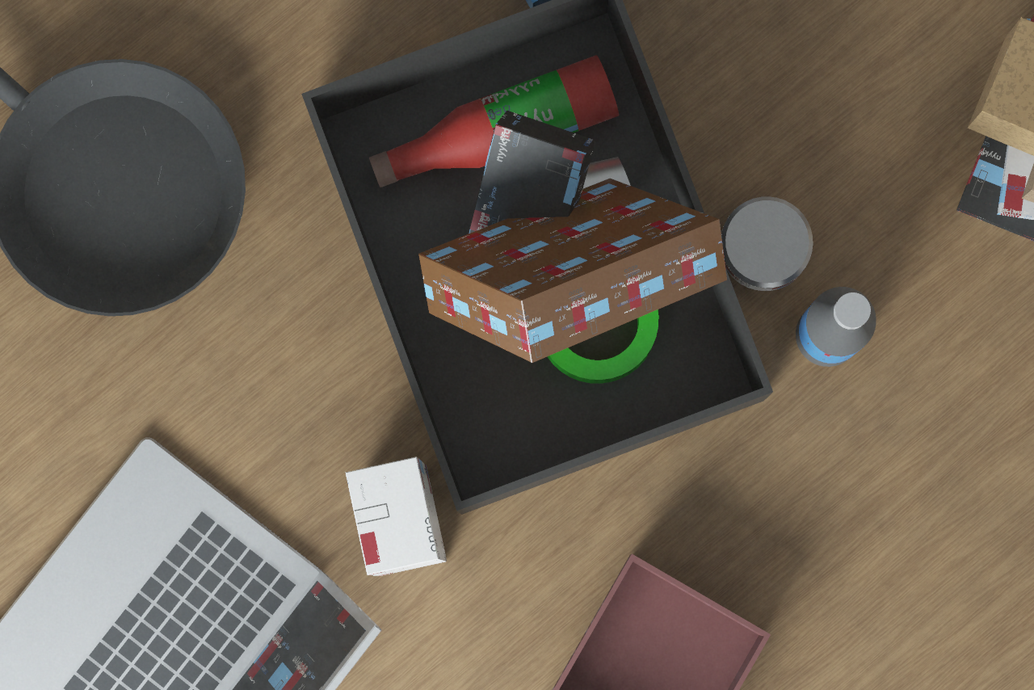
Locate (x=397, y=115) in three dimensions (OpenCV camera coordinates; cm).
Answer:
(-11.2, -21.5, 264.2)

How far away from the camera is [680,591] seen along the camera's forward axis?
102.31 inches

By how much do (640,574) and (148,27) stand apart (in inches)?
27.27

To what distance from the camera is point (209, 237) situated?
2634mm

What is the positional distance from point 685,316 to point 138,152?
1.758 feet

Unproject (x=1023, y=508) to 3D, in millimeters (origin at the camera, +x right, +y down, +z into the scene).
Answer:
(469, 151, 2603)

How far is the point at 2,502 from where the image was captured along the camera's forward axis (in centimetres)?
261.9

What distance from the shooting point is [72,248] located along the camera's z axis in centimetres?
263.5

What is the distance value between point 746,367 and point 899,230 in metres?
0.199

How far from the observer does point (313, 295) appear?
2631 millimetres

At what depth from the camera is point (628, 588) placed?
260.0 cm

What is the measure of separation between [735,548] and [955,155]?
1.383ft

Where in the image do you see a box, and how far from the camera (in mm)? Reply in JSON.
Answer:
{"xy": [396, 516], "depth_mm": 2438}

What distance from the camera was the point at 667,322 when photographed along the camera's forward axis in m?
2.620

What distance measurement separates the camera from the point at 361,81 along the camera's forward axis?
2536 mm
